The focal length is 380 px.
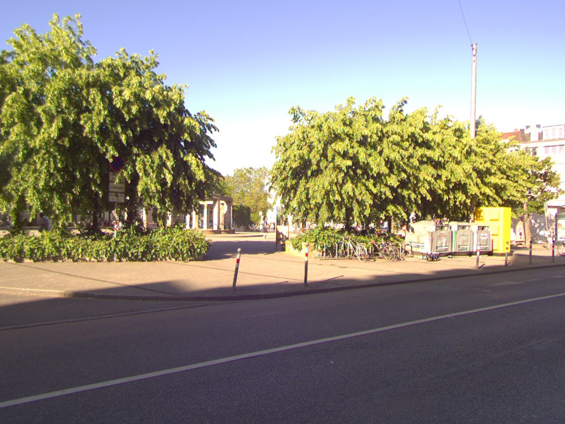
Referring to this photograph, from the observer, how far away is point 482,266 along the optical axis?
47.0 feet

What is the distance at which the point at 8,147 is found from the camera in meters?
10.7

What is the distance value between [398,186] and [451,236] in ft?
11.0

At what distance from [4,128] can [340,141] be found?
1198 cm

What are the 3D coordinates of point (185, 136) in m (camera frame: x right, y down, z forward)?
(-3.53, -2.64, 13.48)

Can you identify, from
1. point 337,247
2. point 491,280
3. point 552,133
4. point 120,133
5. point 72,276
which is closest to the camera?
point 72,276

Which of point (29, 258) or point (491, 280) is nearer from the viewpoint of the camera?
point (491, 280)

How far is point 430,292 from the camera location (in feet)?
28.4

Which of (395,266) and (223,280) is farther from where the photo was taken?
(395,266)

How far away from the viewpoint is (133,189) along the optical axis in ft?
45.3

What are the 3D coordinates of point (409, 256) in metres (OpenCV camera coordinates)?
(5.54, 1.87, 16.95)

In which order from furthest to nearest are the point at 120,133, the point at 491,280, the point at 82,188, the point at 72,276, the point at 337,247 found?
the point at 337,247
the point at 82,188
the point at 120,133
the point at 491,280
the point at 72,276

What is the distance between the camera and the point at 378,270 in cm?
1233

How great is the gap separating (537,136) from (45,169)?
272 feet

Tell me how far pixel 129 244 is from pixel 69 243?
2.00m

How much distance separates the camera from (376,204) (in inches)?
788

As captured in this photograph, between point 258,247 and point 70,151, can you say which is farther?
point 258,247

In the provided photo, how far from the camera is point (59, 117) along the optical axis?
38.0 feet

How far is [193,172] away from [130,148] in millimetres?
2398

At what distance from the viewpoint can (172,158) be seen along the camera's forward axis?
14.4 meters

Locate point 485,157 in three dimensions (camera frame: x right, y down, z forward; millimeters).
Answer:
(10983, -2811, 21382)

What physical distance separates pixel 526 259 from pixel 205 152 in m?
14.3

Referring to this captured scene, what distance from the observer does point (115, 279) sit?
9.04 m
